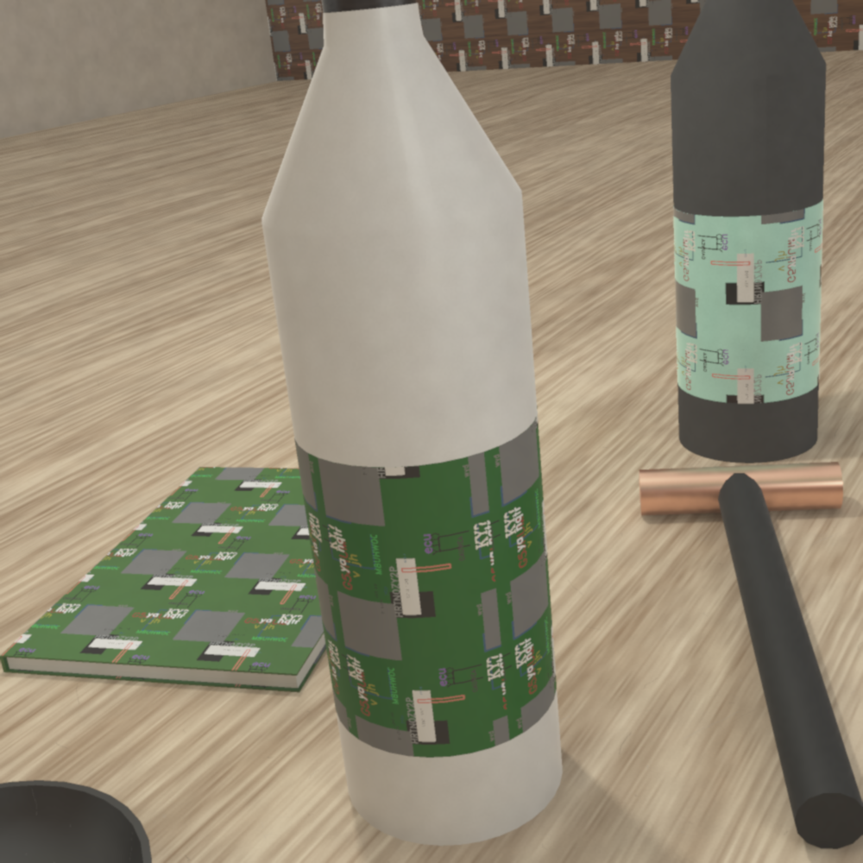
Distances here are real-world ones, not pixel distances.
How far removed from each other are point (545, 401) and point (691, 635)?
33.7 cm

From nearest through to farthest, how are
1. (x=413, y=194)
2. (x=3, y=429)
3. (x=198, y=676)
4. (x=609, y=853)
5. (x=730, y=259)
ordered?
(x=413, y=194) < (x=609, y=853) < (x=198, y=676) < (x=730, y=259) < (x=3, y=429)

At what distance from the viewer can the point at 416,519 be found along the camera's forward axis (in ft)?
1.283

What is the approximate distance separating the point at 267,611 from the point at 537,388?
0.364m

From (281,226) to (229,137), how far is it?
2377 mm

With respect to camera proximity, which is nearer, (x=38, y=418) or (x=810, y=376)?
(x=810, y=376)

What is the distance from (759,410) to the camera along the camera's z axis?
0.719 m

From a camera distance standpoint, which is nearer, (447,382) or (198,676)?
(447,382)

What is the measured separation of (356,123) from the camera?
14.20 inches

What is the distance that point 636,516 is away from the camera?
680mm

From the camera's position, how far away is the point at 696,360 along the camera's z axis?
729mm

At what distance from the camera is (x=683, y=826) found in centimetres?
43.8

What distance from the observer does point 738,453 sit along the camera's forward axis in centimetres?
73.3

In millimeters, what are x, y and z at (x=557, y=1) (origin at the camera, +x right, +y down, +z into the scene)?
(368, -1260, 3446)

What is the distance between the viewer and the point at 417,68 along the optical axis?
14.39 inches

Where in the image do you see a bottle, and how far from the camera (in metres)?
[417, 435], 0.380 metres

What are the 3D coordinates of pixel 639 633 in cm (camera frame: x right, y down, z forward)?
(10.0, 9.7, 56.4)

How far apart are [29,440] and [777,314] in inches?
21.99
